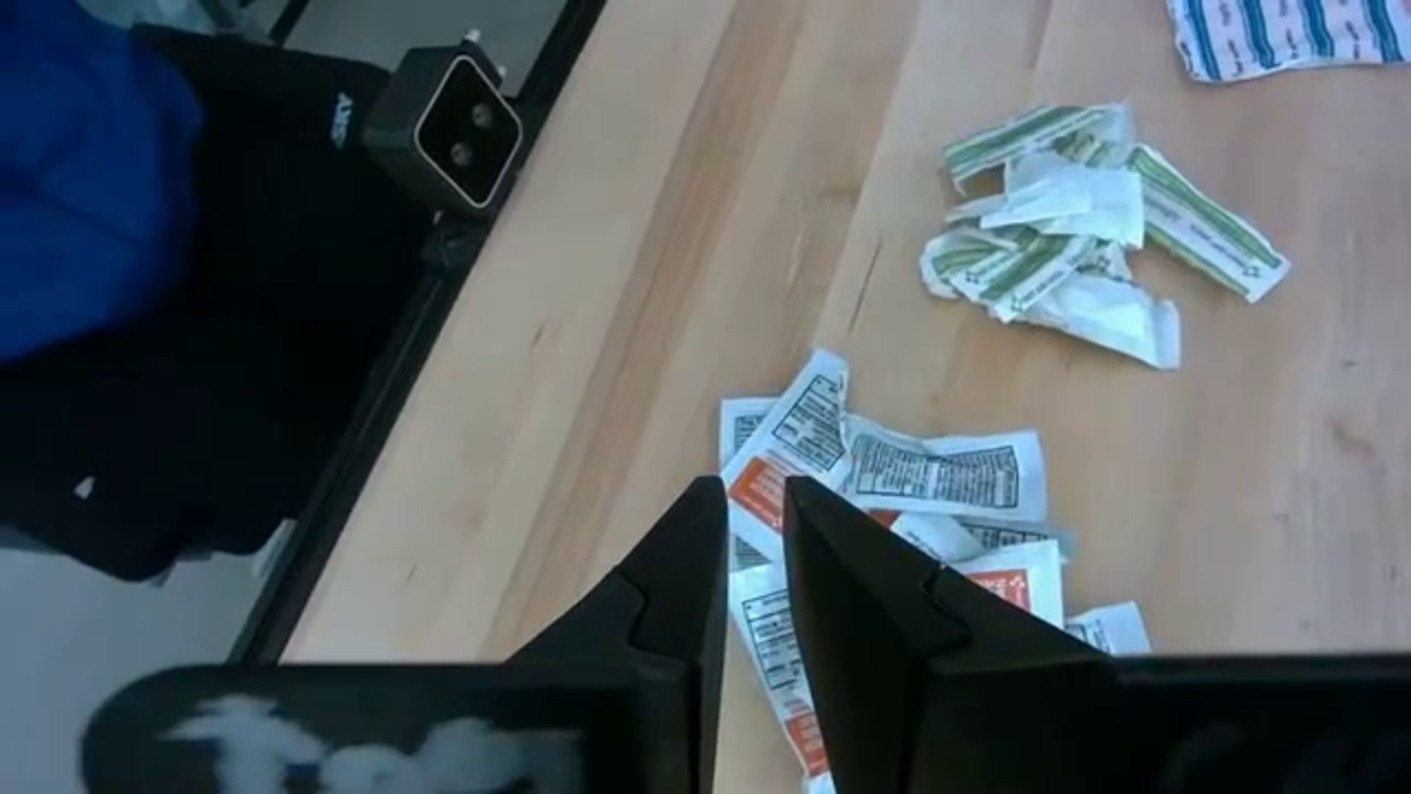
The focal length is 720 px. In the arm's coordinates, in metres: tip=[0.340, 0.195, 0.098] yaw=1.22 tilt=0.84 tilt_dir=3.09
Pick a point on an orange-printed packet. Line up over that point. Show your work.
Orange-printed packet: at (790, 448)
Where the gripper would land: (859, 607)
Gap right in the image ≈ -0.016 m
Gap up in the image ≈ 0.045 m
Image right, in the arm's axes = (cos(yaw), sin(yaw)) = (cos(1.22), sin(1.22)) = (0.344, 0.939)
Image up, in the arm's axes = (-sin(yaw), cos(yaw)) = (-0.939, 0.344)
Move = gap right · image right + gap up · image up = -0.016 · (0.344, 0.939) + 0.045 · (-0.939, 0.344) = (-0.048, 0.000) m
Target = tip + move = (0.340, 0.195) + (-0.048, 0.000) = (0.292, 0.195) m
Length of the move = √((-0.048)² + 0.000²) = 0.048 m
Lined up before moving (within 0.02 m)? 0.048 ≥ 0.02, so no
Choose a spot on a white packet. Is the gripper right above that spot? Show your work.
White packet: at (1110, 627)
Where the gripper would land: (859, 607)
Gap right in the image ≈ 0.062 m
Gap up in the image ≈ -0.008 m
Image right, in the arm's axes = (cos(yaw), sin(yaw)) = (cos(1.22), sin(1.22)) = (0.344, 0.939)
Image up, in the arm's axes = (-sin(yaw), cos(yaw)) = (-0.939, 0.344)
Move = gap right · image right + gap up · image up = 0.062 · (0.344, 0.939) + (-0.008) · (-0.939, 0.344) = (0.029, 0.055) m
Target = tip + move = (0.340, 0.195) + (0.029, 0.055) = (0.369, 0.250) m
Length of the move = √(0.029² + 0.055²) = 0.062 m
Lined up (within 0.02 m)? 0.062 ≥ 0.02, so no
